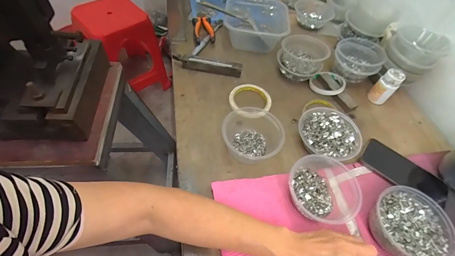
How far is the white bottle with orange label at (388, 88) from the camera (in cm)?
58.0
